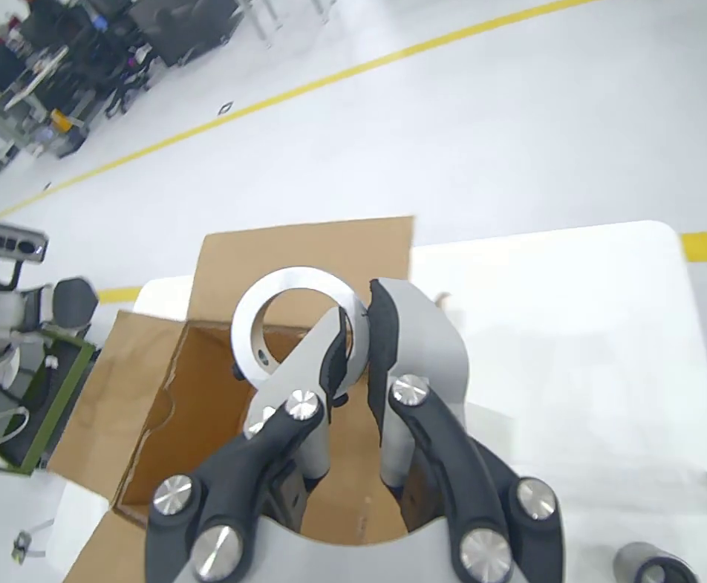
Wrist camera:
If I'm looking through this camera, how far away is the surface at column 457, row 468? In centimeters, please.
Roughly 6.8 cm from the viewpoint.

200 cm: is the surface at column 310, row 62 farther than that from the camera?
yes

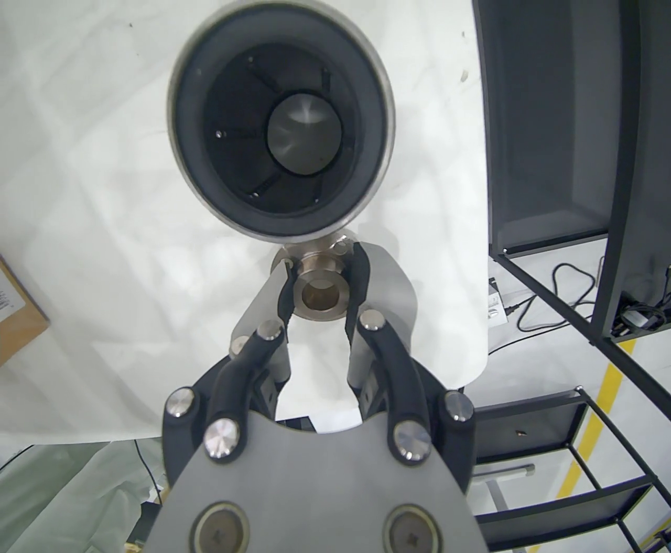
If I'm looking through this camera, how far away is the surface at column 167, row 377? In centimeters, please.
Roughly 20.5 cm from the viewpoint.

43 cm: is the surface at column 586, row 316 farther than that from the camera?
yes

